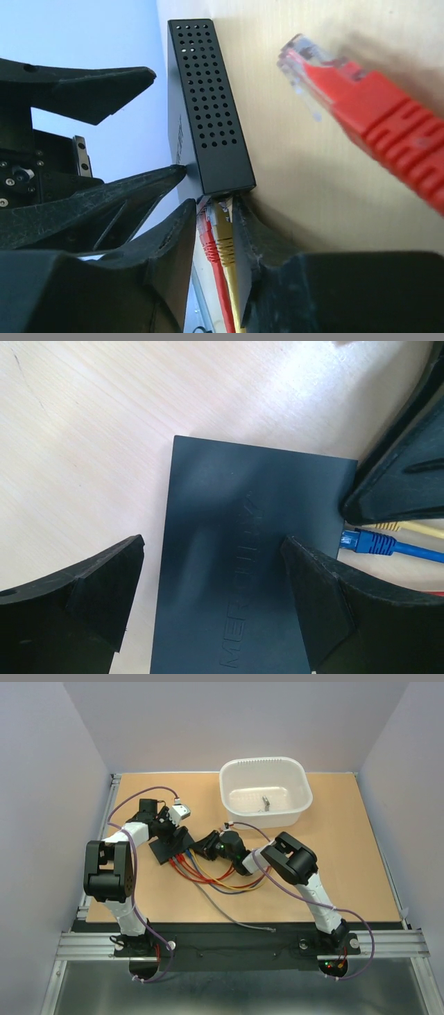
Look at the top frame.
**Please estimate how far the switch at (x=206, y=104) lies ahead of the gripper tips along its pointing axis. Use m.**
0.032 m

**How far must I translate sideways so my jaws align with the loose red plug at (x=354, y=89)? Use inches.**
right 1.0 in

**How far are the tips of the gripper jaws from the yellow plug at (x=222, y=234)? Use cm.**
1.7 cm

